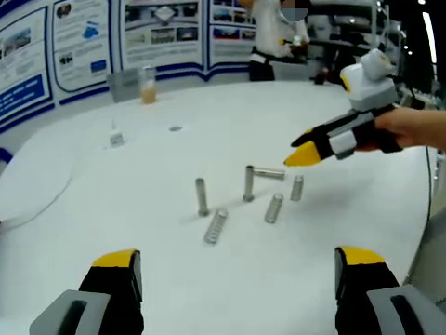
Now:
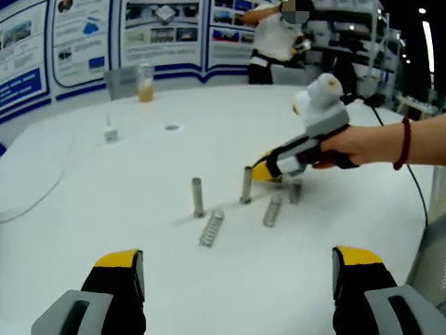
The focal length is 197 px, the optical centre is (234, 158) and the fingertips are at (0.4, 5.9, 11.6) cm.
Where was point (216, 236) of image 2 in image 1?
[220, 234]
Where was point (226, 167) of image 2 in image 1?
[228, 166]
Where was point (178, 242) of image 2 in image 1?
[183, 241]
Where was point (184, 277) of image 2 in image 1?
[189, 274]
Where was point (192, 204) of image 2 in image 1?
[197, 203]
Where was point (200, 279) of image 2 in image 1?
[204, 276]
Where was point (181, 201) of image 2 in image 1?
[185, 201]
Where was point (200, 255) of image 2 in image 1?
[204, 253]
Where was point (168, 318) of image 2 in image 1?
[170, 319]
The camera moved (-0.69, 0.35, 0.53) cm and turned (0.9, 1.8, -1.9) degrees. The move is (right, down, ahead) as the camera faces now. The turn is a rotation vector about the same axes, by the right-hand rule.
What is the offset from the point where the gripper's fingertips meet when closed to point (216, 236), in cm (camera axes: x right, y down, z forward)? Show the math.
In image 1: (220, 234)
Lens distortion: small
With the camera's turn undone = (220, 234) rotated by (-0.9, -1.8, 1.9) degrees = (211, 237)
Disparity in x = 211 - 216 = -5 px, too small to triangulate
Depth by eye ≈ 22.9 cm
Right of the camera ≈ -2.2 cm
Down from the camera ≈ 9.7 cm
From the fingertips = (right, down, depth) - fingertips = (-2.2, 9.7, 22.9) - (0.4, 5.9, 11.6) = (-2.6, 3.8, 11.3) cm
Is that point where the fingertips would close? no
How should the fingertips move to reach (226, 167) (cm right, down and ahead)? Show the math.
In image 1: (228, 166)
Lens distortion: small
With the camera's turn undone = (228, 166) rotated by (-0.9, -1.8, 1.9) degrees = (221, 169)
Disparity in x = 221 - 226 = -5 px, too small to triangulate
Depth by eye ≈ 37.0 cm
Right of the camera = (x - centre x) × depth / focal length = (226 - 234) × 37.0 / 197 = -1.5 cm
Down from the camera = (y - centre y) × depth / focal length = (167 - 158) × 37.0 / 197 = 1.7 cm
From the fingertips = (right, down, depth) - fingertips = (-1.5, 1.7, 37.0) - (0.4, 5.9, 11.6) = (-1.9, -4.2, 25.4) cm
Is that point where the fingertips would close? no
